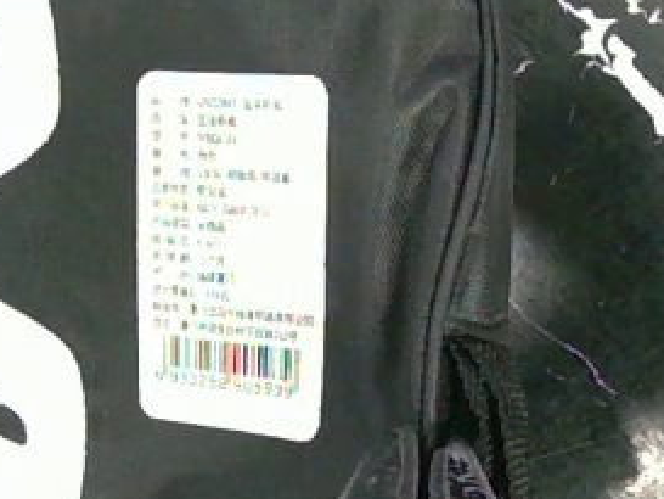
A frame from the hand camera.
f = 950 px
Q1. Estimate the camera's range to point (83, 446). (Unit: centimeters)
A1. 24.6 centimetres.

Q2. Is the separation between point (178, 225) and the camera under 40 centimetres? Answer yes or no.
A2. Yes.

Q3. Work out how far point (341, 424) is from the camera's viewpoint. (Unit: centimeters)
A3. 22.6 centimetres.

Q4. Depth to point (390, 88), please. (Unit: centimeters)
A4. 22.1 centimetres.

